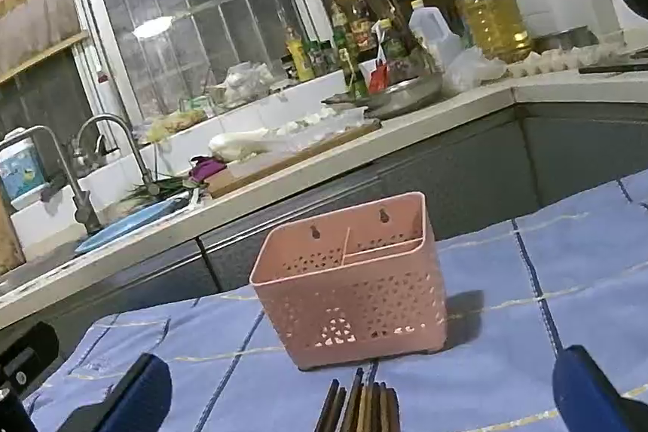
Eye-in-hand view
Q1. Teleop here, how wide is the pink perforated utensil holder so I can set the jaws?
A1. It measures about 0.16m.

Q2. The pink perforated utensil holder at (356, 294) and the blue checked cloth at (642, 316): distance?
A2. 0.25m

